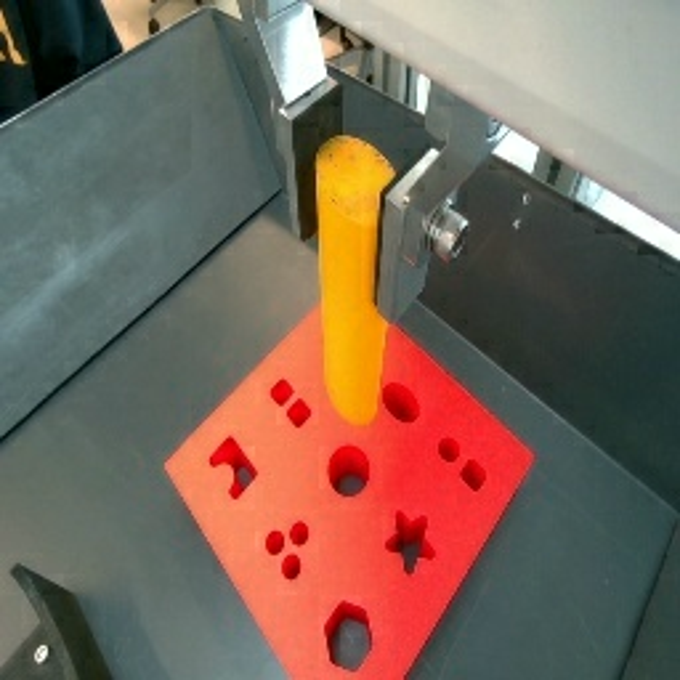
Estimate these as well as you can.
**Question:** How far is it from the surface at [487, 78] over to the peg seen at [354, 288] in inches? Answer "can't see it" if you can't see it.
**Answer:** Approx. 3.2 in.

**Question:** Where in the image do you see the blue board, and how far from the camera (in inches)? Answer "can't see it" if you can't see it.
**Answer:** can't see it

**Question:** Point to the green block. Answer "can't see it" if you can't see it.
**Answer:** can't see it

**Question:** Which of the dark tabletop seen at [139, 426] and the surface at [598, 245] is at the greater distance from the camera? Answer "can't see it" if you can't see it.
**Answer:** The dark tabletop seen at [139, 426].

